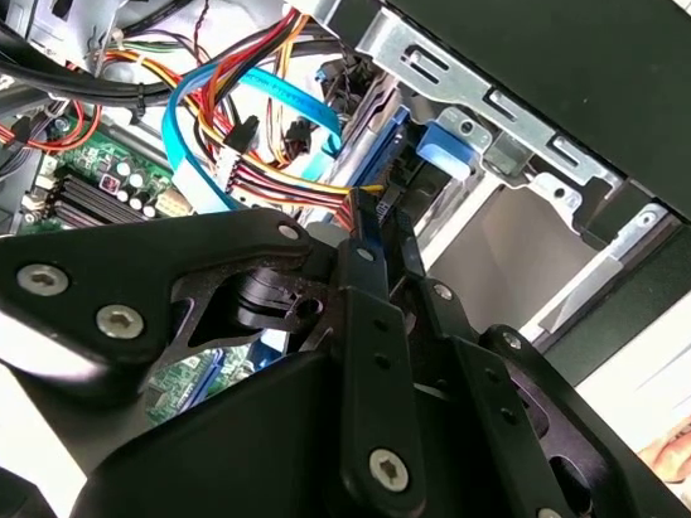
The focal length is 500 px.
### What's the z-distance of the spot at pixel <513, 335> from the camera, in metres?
approximately 0.124 metres

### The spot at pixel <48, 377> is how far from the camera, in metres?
approximately 0.066 metres

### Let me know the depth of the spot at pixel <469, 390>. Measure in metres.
approximately 0.088 metres

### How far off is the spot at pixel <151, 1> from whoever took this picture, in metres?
approximately 0.282 metres

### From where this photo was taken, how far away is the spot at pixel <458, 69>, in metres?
approximately 0.130 metres

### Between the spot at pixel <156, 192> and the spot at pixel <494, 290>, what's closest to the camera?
the spot at pixel <494, 290>

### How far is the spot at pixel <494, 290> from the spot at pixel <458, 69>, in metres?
approximately 0.138 metres

